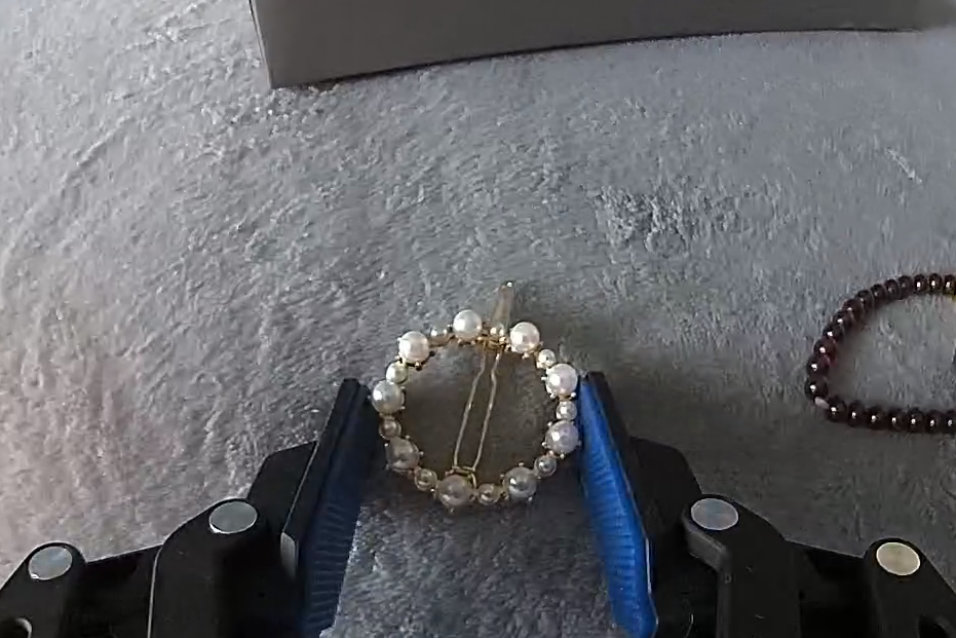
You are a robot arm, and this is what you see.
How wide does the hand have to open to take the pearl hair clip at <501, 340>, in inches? 1.5 in
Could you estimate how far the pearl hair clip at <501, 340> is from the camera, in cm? 12.6 cm
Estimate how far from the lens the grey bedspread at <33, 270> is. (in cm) 13.6 cm
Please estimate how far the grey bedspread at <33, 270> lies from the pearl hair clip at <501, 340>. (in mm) 122 mm
